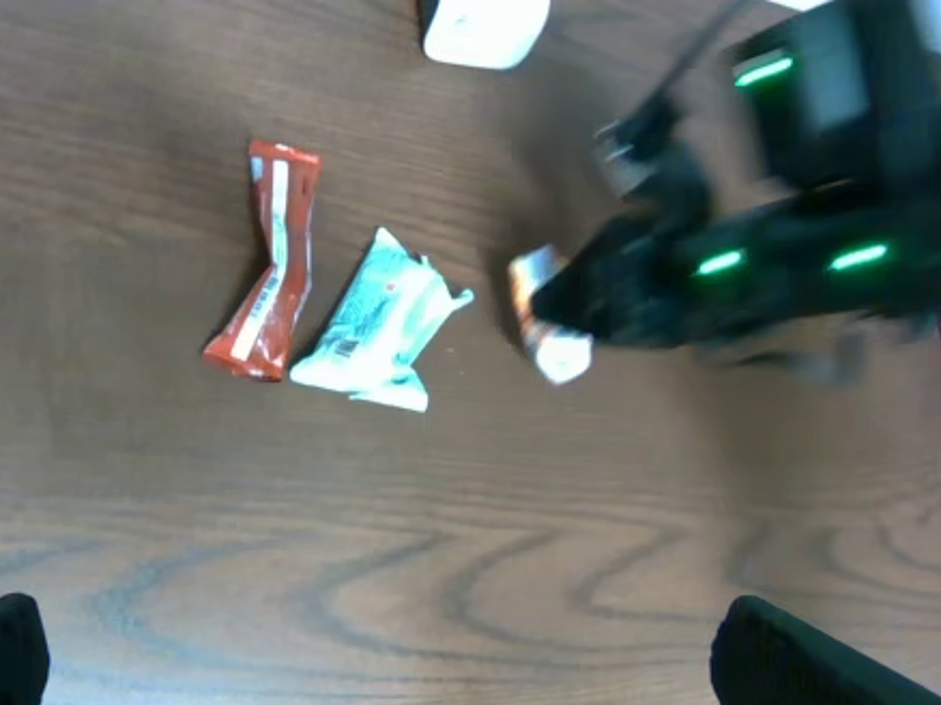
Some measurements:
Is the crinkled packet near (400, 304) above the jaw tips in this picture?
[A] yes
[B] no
A
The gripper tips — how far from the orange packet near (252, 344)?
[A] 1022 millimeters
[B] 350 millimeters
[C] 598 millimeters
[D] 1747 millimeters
B
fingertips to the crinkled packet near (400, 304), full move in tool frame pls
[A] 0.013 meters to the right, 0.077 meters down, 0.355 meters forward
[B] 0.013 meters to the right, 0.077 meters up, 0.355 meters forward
A
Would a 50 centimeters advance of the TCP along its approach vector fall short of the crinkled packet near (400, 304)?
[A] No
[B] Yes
A
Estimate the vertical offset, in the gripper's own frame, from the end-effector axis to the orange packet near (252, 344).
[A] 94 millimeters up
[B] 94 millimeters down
B
